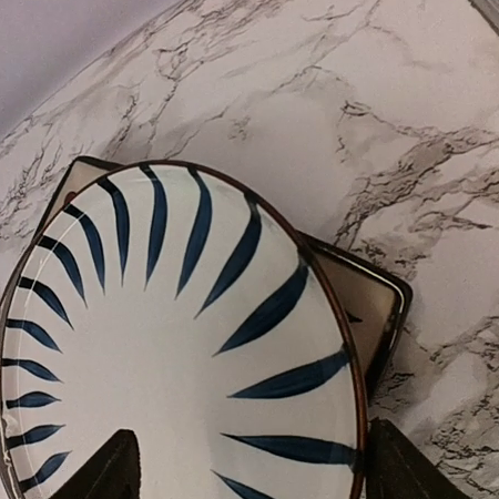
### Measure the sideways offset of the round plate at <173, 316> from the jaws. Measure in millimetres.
left by 28 millimeters

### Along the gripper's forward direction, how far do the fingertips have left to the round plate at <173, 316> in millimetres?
59 millimeters

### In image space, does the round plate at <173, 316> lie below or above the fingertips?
above

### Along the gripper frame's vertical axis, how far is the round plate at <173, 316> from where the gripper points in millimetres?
up by 3 millimeters

